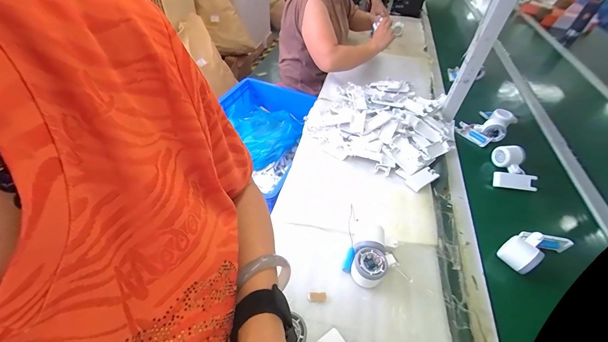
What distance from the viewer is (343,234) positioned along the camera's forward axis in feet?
1.84

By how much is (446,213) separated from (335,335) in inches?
15.18

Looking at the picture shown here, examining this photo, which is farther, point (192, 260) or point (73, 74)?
point (192, 260)

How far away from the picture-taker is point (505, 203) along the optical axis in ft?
2.34

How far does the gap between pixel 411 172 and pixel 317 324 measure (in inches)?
17.19

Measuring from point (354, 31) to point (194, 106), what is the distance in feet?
4.12

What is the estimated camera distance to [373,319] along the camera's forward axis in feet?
1.50

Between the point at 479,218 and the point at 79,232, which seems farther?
the point at 479,218

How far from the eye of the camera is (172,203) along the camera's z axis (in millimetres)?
175

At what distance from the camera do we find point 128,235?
0.16 meters

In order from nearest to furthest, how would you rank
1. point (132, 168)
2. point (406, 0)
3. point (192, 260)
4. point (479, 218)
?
point (132, 168)
point (192, 260)
point (479, 218)
point (406, 0)

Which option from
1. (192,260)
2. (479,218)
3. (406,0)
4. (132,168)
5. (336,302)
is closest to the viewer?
(132,168)

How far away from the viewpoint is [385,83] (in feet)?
3.11

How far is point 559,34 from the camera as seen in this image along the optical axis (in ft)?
6.51

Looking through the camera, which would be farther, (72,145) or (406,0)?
(406,0)

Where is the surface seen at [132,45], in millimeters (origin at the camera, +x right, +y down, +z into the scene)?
(-107, -78, 164)

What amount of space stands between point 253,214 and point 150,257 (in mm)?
149

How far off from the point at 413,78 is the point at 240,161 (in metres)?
1.05

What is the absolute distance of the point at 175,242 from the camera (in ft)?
0.58

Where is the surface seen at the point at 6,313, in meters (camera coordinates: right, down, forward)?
(-0.122, 0.058, 0.108)

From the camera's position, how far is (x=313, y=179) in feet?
2.20

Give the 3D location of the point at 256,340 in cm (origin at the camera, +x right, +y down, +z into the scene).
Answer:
(-3.7, 13.1, 20.4)

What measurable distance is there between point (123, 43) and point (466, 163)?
0.93 m
